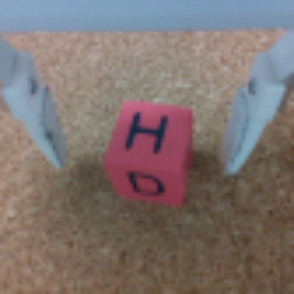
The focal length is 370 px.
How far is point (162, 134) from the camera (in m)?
0.162
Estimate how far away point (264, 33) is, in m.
0.250
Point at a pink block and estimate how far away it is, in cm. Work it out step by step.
Pixel: (148, 155)
Opposite edges: (111, 145), (190, 158)
Apparent span = sqrt((190 - 111)**2 + (158 - 145)**2) = 80 px
Actual span ~ 3.5 cm
Distance = focal length * actual span / apparent span = 370 * 3.5 / 80 = 16.2 cm
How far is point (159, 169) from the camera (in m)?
0.154
